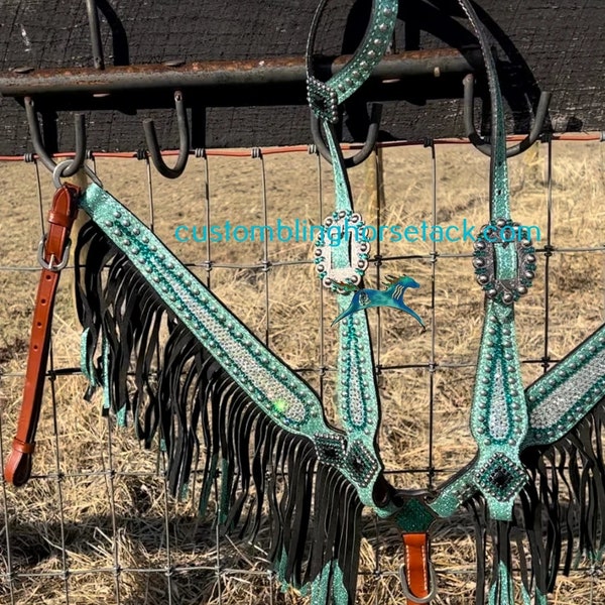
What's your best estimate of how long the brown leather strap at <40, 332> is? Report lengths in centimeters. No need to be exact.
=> 27
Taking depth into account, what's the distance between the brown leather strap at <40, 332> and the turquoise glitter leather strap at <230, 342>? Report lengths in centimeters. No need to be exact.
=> 17
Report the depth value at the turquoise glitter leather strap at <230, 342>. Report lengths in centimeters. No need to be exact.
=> 119
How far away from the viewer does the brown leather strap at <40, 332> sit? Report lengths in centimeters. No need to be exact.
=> 120
